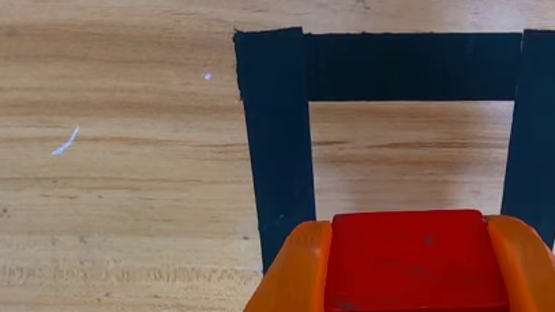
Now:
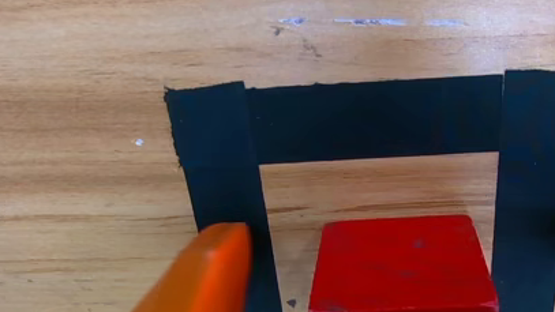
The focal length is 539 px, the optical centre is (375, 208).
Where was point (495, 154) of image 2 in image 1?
[511, 103]
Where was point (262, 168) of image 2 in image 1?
[311, 104]
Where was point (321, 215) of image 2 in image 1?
[357, 150]
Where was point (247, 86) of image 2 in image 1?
[305, 32]
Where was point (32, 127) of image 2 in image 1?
[117, 58]
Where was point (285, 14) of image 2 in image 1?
out of view
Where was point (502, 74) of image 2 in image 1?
[521, 32]
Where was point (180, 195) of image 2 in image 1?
[238, 125]
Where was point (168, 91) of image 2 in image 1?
[237, 33]
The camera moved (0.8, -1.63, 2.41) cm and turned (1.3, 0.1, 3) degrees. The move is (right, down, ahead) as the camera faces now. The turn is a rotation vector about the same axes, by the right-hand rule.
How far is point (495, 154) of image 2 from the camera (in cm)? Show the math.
Match in image 1: (511, 103)
Lens distortion: small
Without the rotation = (511, 103) rotated by (-1.3, -0.1, -3) degrees = (504, 109)
Disparity in y = 109 − 154 = -45 px
Pixels from centre = 109 − 208 = -99 px
Depth = (focal length × move down − pixels from centre × move ahead) / disparity = (539 × (-1.63) − (-99) × 2.41) / (-45) = (-878.57 − (-238.59)) / (-45) = -639.98 / (-45) = 14.2 cm
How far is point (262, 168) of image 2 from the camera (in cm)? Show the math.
Match in image 1: (311, 104)
Lens distortion: small
Without the rotation = (311, 104) rotated by (-1.3, -0.1, -3) degrees = (305, 120)
Disparity in y = 120 − 168 = -48 px
Pixels from centre = 120 − 208 = -88 px
Depth = (focal length × move down − pixels from centre × move ahead) / disparity = (539 × (-1.63) − (-88) × 2.41) / (-48) = (-878.57 − (-212.08)) / (-48) = -666.49 / (-48) = 13.9 cm
